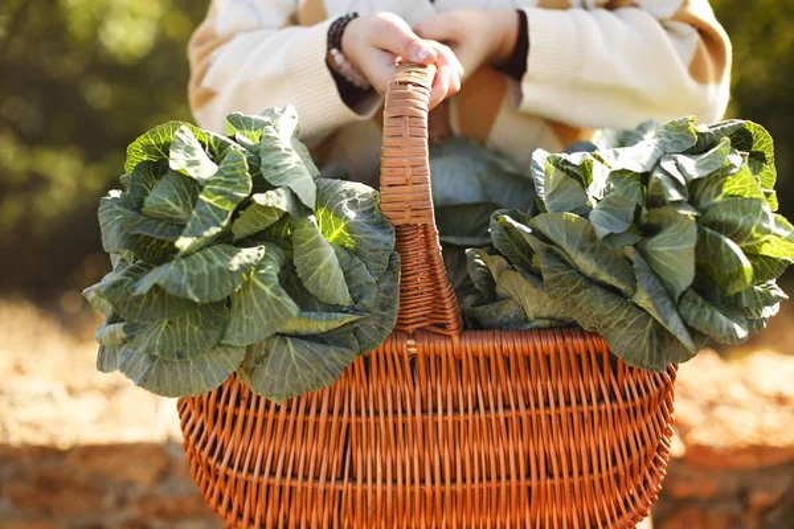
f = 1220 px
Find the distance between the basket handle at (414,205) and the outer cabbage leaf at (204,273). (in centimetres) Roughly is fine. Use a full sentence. The distance of the basket handle at (414,205) from the outer cabbage leaf at (204,273) is about 18 cm.
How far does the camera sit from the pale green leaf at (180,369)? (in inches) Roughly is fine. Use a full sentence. Relative to the camera, the pale green leaf at (180,369) sits at a depth of 37 in.
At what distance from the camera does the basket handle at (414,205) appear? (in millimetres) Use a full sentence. The distance from the camera to the basket handle at (414,205) is 964 mm.
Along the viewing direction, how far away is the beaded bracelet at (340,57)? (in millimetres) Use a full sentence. The camera sees the beaded bracelet at (340,57) at a depth of 1175 mm.
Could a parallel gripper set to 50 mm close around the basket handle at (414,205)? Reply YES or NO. YES
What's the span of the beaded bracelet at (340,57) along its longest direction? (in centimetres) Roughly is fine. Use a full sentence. The length of the beaded bracelet at (340,57) is about 7 cm.
